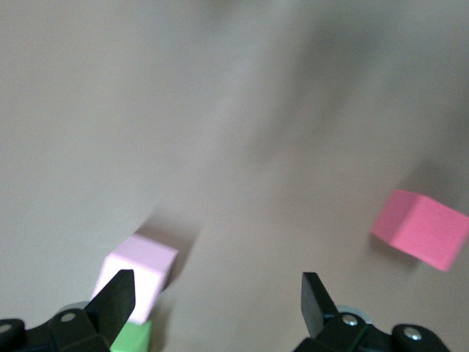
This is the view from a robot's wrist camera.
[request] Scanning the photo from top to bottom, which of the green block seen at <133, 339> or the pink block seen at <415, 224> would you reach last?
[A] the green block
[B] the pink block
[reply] A
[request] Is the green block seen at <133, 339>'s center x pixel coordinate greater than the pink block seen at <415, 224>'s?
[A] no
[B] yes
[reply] A
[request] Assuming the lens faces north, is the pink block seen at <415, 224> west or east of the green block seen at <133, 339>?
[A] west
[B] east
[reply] B
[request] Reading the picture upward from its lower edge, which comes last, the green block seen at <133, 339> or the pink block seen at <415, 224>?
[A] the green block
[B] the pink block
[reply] B
